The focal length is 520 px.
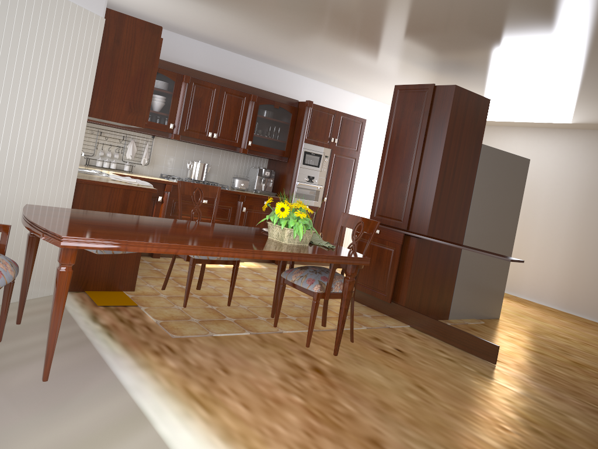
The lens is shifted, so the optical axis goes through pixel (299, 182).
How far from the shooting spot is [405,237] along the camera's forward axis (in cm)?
473

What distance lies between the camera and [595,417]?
3179mm

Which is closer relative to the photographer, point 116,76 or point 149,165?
point 116,76

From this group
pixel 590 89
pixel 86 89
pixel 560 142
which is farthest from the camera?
pixel 560 142

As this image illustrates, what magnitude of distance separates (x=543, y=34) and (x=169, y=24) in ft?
12.1

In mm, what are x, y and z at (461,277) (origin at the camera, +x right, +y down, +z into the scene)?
(1599, 929, 5093)

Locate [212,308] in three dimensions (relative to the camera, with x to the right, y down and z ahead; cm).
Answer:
(-66, 96, 393)

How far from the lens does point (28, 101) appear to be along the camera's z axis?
3128mm

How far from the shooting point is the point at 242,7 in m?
4.43

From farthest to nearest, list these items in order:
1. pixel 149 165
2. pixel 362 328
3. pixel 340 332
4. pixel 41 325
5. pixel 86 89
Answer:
pixel 149 165 > pixel 362 328 > pixel 86 89 > pixel 41 325 > pixel 340 332

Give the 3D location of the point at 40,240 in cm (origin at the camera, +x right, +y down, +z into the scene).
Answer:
(-170, 38, 340)

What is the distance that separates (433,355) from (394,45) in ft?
8.80

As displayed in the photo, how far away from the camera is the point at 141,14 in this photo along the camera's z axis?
5287 millimetres

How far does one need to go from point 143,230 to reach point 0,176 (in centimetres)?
133

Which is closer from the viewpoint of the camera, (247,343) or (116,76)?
(247,343)

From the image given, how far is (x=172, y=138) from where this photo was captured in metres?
5.44

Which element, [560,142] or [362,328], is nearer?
[362,328]

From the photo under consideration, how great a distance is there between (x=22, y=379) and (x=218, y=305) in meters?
1.84

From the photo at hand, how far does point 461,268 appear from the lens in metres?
5.08

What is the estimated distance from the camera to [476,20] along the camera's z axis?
3.69 m

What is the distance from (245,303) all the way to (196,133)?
85.2 inches

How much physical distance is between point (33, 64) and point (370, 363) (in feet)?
9.27

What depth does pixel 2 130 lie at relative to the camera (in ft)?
9.85
